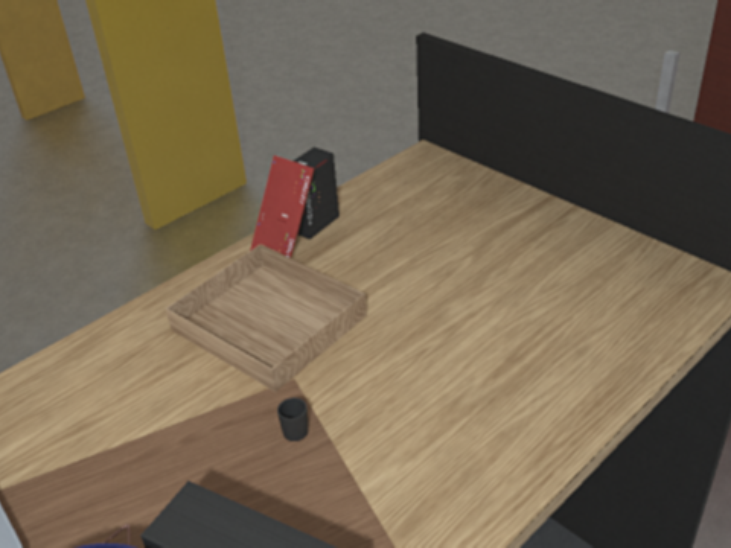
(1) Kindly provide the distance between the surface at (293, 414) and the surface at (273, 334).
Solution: Around 7 inches
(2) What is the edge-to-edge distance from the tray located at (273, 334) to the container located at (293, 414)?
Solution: Around 2 inches
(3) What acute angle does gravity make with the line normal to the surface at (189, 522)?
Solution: Around 0 degrees
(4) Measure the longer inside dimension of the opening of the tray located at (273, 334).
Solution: Around 8 inches
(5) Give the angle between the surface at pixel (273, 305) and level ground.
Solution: Around 0 degrees
